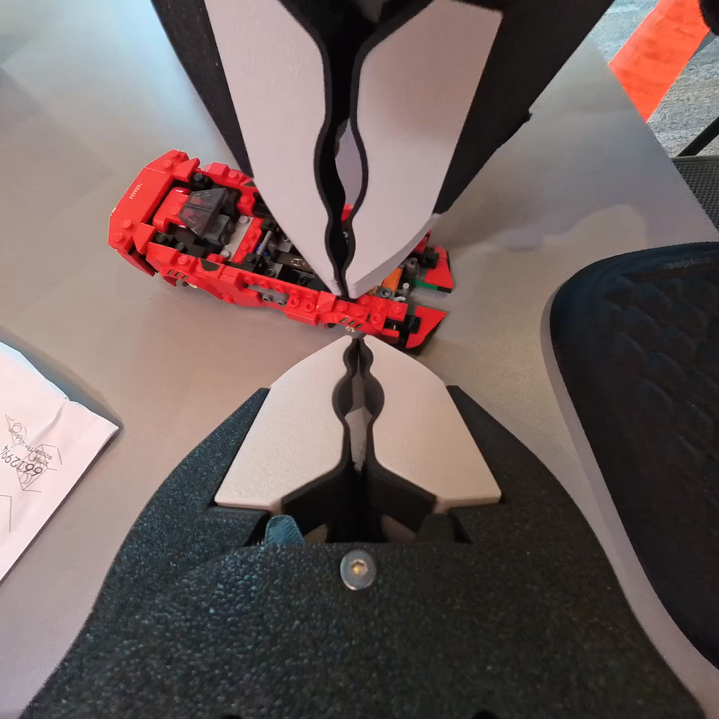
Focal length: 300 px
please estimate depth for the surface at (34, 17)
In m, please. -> 0.264
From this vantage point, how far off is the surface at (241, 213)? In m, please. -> 0.166
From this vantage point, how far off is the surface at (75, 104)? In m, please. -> 0.226
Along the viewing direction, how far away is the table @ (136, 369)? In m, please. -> 0.157
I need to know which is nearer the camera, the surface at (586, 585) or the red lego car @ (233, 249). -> surface at (586, 585)
